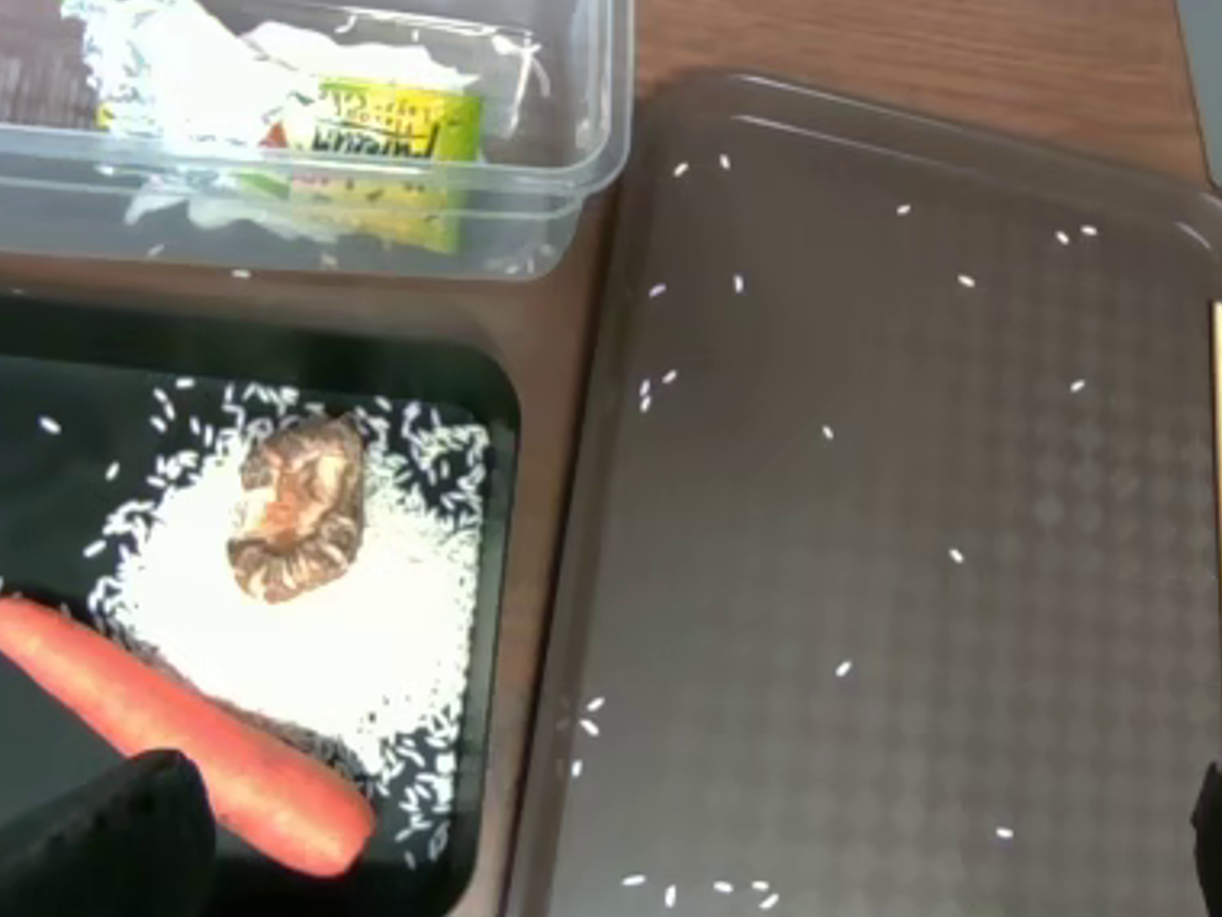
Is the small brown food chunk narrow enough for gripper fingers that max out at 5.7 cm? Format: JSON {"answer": true}
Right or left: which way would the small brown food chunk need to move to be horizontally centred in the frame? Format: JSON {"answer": "right"}
